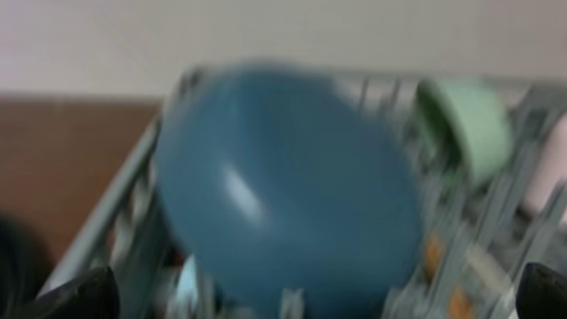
distance from camera to the point at [26, 71]? Answer in a sentence.
Answer: Along the camera's viewing axis, the point at [26, 71] is 23.7 inches out.
how far is it the point at [26, 71] to the point at [276, 21]
Answer in a sentence.
Answer: Between the point at [26, 71] and the point at [276, 21], the distance is 14.7 inches.
Camera distance of the point at [152, 43]? Answer in a sentence.
Answer: From where the picture was taken, the point at [152, 43] is about 22.6 inches away.
Can you tell if the point at [312, 29] is more than 51 inches away from the camera?
Answer: No.
distance from the point at [312, 29] to the point at [279, 199]? Answer in a sentence.
Answer: As the crow flies, the point at [312, 29] to the point at [279, 199] is 16.0 inches.
Range to the point at [279, 199]? Answer in a sentence.
Answer: Relative to the camera, the point at [279, 199] sits at a depth of 8.0 inches.
Is distance camera to the point at [293, 91] smaller than 6 inches?
Answer: No.
